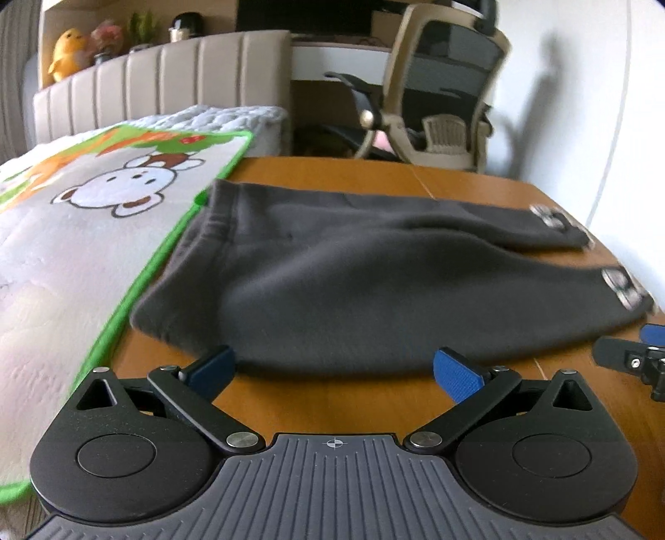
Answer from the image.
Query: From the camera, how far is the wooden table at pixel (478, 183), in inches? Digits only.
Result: 17.1
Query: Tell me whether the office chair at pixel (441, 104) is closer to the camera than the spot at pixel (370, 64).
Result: yes
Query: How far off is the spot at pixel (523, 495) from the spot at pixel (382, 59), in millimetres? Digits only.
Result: 1355
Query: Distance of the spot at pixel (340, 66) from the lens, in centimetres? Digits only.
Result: 104.8
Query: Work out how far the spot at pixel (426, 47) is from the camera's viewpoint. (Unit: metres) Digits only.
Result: 0.628
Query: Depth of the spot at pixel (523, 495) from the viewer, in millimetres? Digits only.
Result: 38
